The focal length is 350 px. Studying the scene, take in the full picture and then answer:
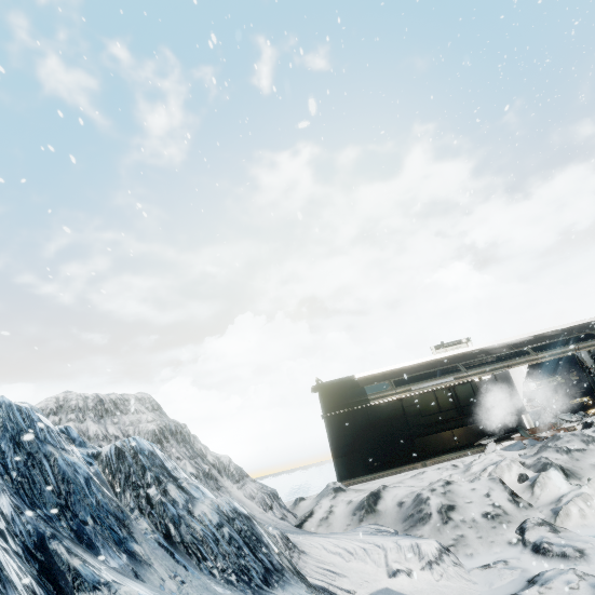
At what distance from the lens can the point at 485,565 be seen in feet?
22.6

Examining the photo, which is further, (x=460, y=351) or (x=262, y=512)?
(x=460, y=351)

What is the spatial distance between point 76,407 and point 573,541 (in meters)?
12.4

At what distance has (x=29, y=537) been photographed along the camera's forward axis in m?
4.37

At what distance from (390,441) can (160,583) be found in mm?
12556

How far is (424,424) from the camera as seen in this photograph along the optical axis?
1538 centimetres

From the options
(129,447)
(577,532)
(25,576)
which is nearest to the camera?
(25,576)

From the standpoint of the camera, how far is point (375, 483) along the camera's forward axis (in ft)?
44.3

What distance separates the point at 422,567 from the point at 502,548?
2158mm

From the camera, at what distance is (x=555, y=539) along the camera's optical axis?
7.06 m

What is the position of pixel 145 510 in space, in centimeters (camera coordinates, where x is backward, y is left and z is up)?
(-581, 243, -345)

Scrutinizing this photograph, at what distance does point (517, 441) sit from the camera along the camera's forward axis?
44.7 feet

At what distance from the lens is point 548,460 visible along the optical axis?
1006 centimetres

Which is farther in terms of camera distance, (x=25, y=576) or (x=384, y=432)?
(x=384, y=432)

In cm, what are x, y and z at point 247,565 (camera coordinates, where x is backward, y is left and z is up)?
(-522, 70, -393)

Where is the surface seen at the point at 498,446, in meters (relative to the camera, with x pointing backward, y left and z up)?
(-13.82, -8.19, -6.08)

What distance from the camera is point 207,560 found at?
5105 millimetres

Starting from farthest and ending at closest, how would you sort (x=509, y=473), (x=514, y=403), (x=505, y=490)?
(x=514, y=403) > (x=509, y=473) > (x=505, y=490)

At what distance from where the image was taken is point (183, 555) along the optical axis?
515 cm

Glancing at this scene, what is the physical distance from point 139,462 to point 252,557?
8.65ft

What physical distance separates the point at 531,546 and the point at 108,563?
7.86 m

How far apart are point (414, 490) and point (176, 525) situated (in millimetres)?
7879
